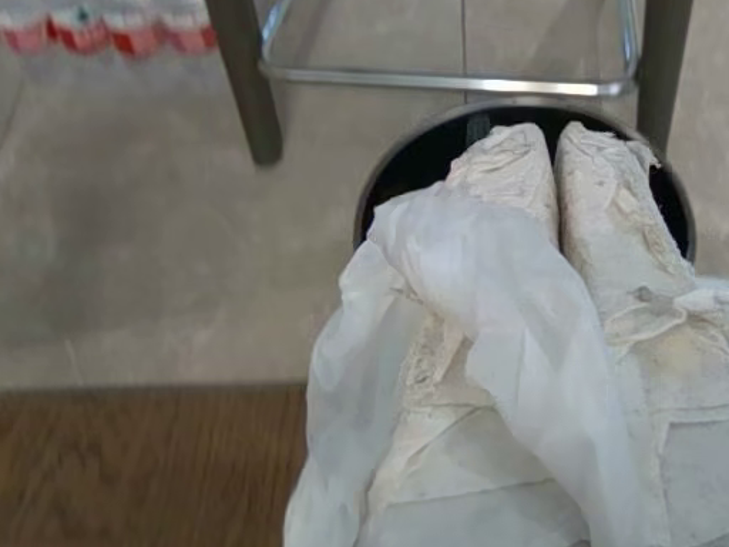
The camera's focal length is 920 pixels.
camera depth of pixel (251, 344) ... 87.2 cm
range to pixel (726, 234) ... 87.2 cm
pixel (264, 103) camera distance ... 92.3 cm
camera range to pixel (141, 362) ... 87.5 cm
